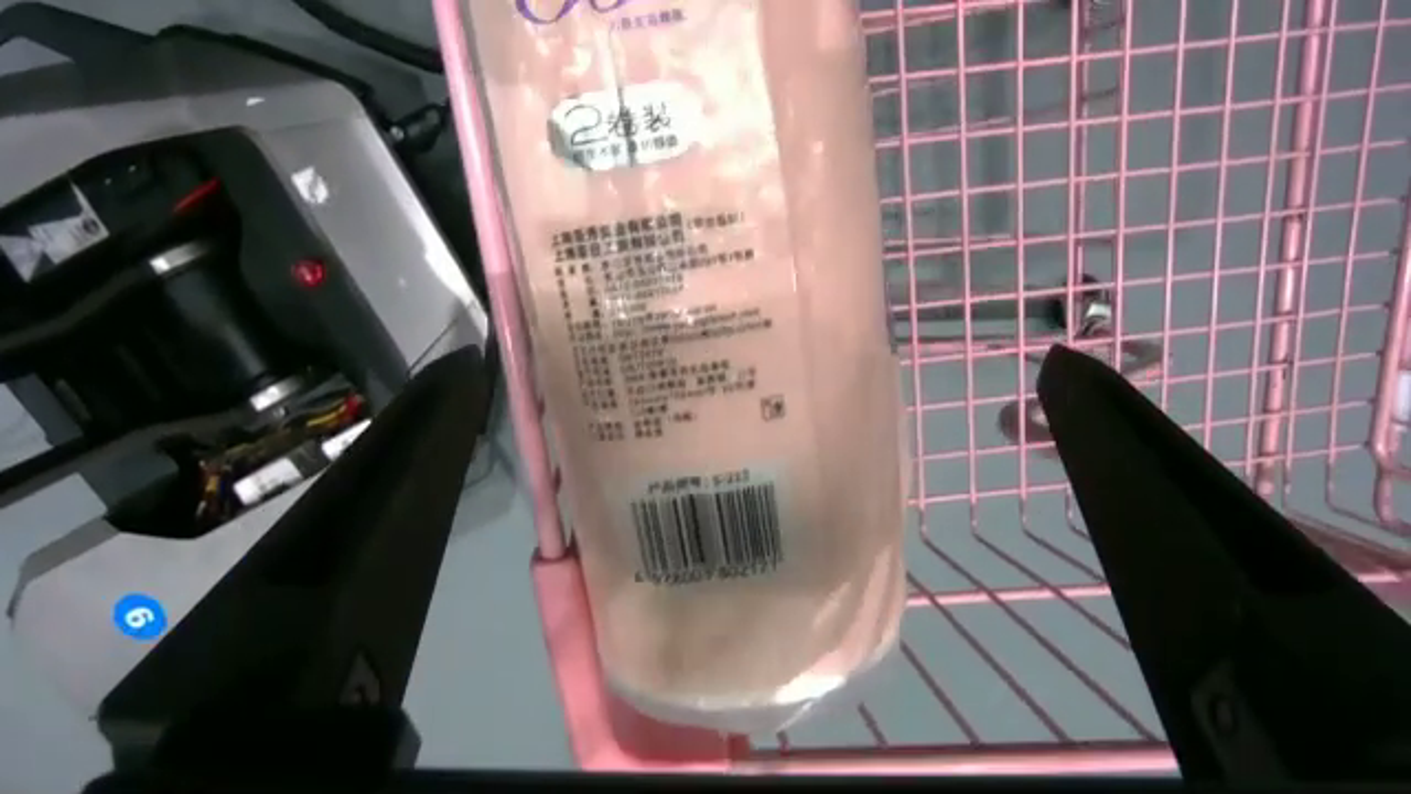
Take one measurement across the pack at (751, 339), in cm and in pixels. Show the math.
Physical size ≈ 7.6 cm
Opposite edges: (539, 380), (886, 314)
Size in the image = √((886 − 539)² + (380 − 314)²) = 353 px
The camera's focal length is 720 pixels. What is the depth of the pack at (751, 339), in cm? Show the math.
Depth = focal length × physical size / size in the image = 720 × 7.6 / 353 = 15.5 cm
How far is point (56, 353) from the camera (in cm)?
59.9
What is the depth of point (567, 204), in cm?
13.5
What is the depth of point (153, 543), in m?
0.671
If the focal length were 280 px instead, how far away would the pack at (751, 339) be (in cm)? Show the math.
Depth = focal length × physical size / size in the image = 280 × 7.6 / 353 = 6.0 cm
